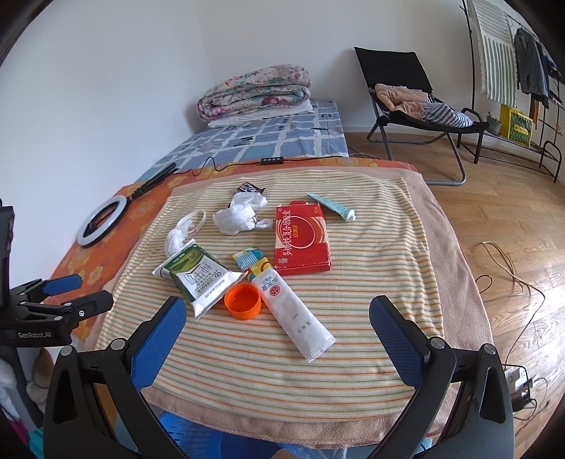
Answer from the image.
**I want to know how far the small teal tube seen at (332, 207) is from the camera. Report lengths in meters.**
0.366 m

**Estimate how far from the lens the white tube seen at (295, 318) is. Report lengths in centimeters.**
23.9 cm

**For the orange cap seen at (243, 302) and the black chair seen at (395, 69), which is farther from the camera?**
The black chair

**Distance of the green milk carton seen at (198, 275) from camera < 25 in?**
Yes

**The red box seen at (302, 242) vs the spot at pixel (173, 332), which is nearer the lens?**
The spot at pixel (173, 332)

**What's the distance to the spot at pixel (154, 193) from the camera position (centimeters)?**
64.0 cm

